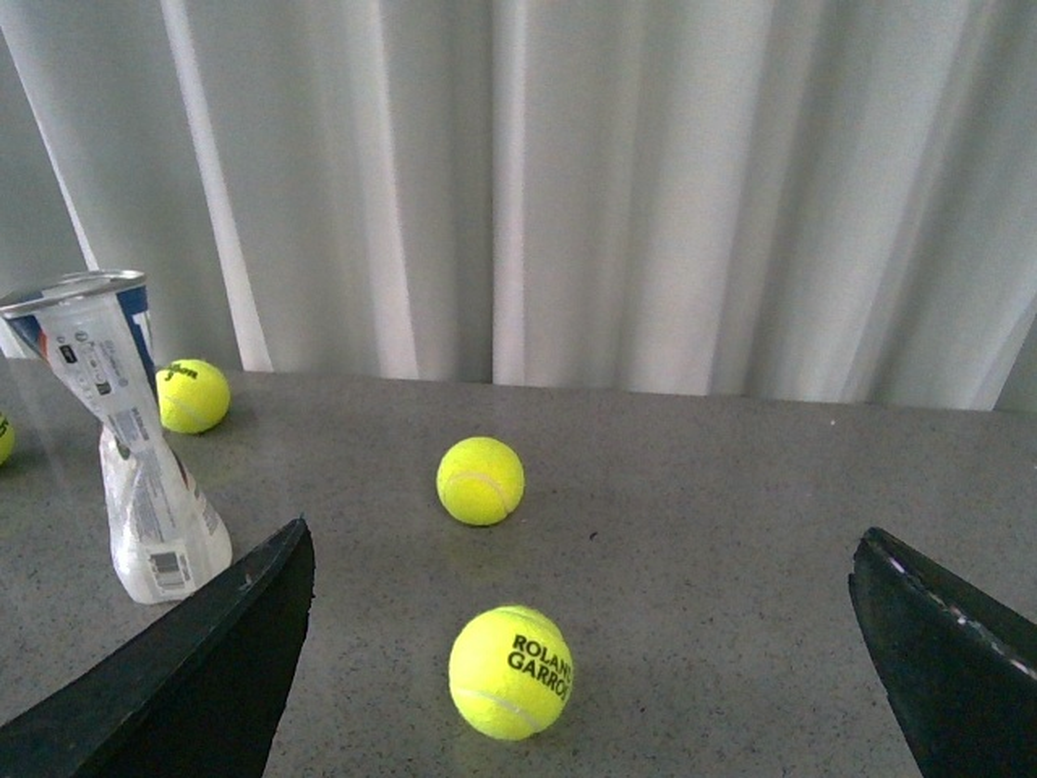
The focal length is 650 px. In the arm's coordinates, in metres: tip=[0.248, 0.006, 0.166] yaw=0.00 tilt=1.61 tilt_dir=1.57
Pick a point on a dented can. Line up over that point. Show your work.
Dented can: pixel (132, 462)
Spot straight below the gripper: below the picture
Gap right in the picture ≈ -0.227 m
Gap up in the picture ≈ 0.219 m
Picture right, in the arm's axes = (cos(yaw), sin(yaw)) = (cos(0.00), sin(0.00)) = (1.000, 0.000)
Picture up, in the arm's axes = (-sin(yaw), cos(yaw)) = (0.000, 1.000)
Move = gap right · picture right + gap up · picture up = -0.227 · (1.000, 0.000) + 0.219 · (0.000, 1.000) = (-0.227, 0.219) m
Target = tip + move = (0.248, 0.006) + (-0.227, 0.219) = (0.021, 0.225) m
Length of the move = √((-0.227)² + 0.219²) = 0.315 m
Lined up to begin with (within 0.02 m)? 0.315 ≥ 0.02, so no
